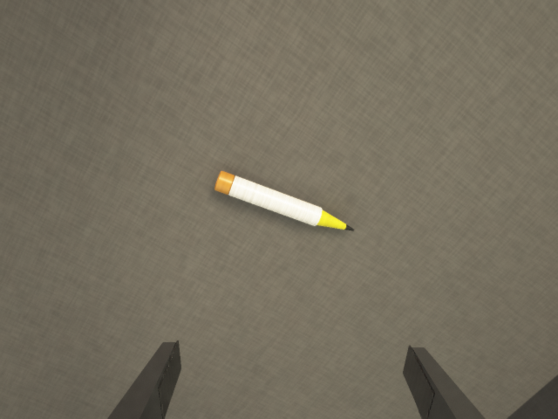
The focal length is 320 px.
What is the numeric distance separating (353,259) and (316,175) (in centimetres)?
9.5

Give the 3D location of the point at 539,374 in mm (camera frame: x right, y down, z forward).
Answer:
(310, 197, 376)

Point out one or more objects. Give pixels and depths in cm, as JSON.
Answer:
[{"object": "marker", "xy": [276, 202], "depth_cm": 27.3}]

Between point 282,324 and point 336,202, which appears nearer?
point 336,202

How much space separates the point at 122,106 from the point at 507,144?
33.5 cm

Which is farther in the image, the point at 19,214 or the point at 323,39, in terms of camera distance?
the point at 19,214

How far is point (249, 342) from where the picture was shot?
34.2 cm

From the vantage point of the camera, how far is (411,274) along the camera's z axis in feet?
1.061

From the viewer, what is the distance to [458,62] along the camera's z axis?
0.260 m

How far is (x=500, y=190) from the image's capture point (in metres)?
0.298

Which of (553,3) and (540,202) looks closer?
(553,3)

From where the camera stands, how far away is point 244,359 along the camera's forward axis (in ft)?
1.145

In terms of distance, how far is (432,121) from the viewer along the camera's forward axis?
10.79 inches

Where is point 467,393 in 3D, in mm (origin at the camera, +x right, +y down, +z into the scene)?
(227, 221, 381)

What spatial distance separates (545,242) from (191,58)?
14.80 inches

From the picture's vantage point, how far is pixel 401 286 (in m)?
0.328

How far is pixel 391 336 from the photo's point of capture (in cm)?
34.8

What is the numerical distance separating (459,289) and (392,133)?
7.25 inches
